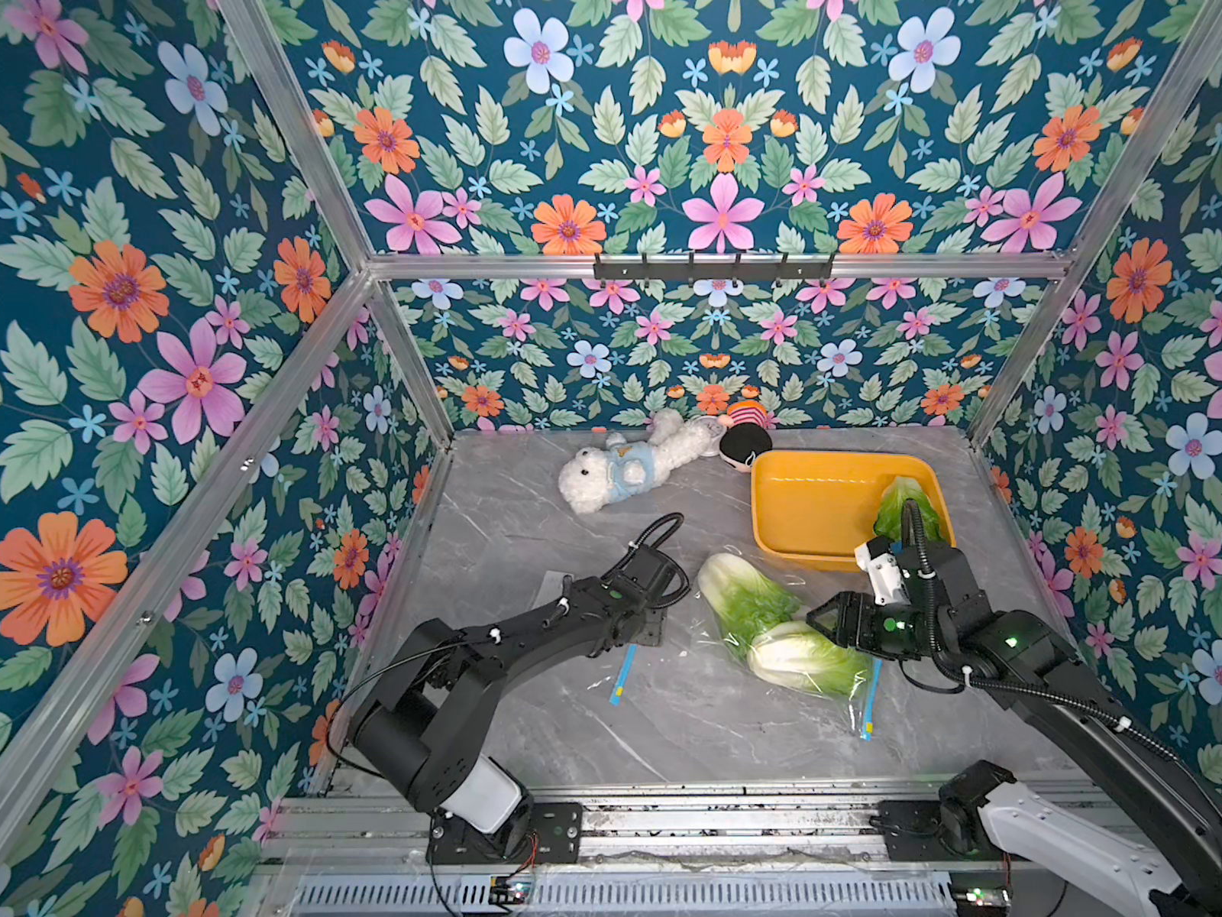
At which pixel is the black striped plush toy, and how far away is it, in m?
(745, 434), 1.134 m
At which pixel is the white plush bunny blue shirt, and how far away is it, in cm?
(589, 479), 104.0 cm
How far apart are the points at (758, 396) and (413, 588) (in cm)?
76.9
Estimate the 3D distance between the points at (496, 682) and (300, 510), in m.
0.575
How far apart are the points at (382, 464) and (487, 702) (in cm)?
74.9
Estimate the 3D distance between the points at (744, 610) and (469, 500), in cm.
60.4
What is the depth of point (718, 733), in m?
0.839
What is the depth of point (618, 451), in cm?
107.5
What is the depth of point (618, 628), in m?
0.652
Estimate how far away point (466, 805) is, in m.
0.558
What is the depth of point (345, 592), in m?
0.934
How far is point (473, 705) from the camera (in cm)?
44.4
